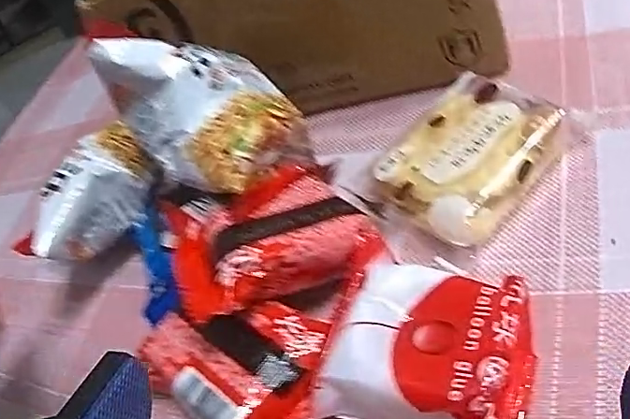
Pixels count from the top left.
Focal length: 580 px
A mislabeled point sits on the red snack packet at [288, 235] although it was supposed to mark the cookie packet at [476, 155]. Is the mistake an offset to the right or left?
[a] left
[b] right
=> [a]
If a marble started at the cookie packet at [476, 155] and rolled straight toward the right edge of the photo, would it cross the photo's centre line?
[a] no
[b] yes
=> [a]
If this photo were flipped upside down, would the cookie packet at [476, 155] appear above the red snack packet at [288, 235]?
[a] no
[b] yes
=> [a]
